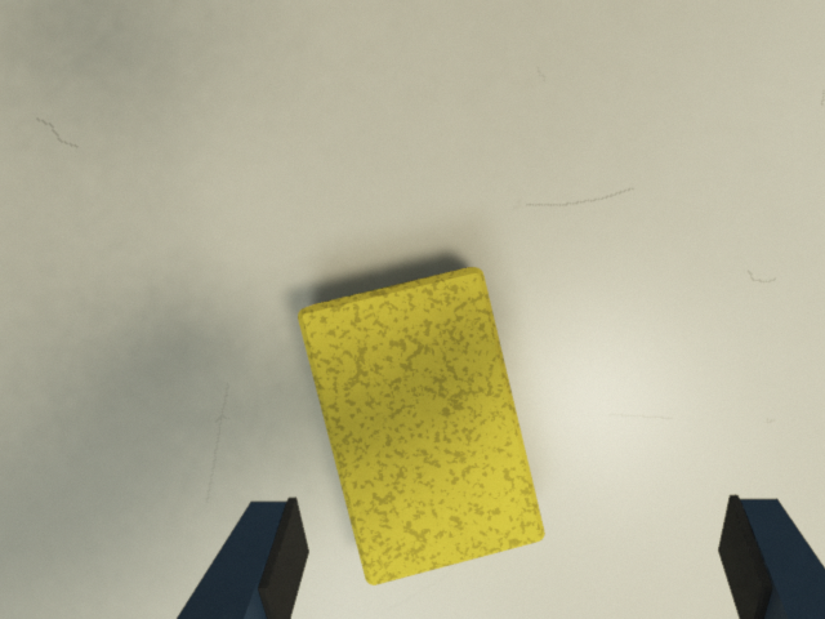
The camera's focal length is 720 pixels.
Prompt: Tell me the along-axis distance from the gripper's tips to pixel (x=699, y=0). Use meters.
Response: around 0.195m

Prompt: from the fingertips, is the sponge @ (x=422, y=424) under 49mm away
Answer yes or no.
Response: no

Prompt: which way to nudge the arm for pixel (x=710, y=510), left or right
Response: right

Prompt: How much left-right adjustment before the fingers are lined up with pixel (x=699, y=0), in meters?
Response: 0.069m right

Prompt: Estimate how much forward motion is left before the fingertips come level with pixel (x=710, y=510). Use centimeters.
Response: around 10.6cm

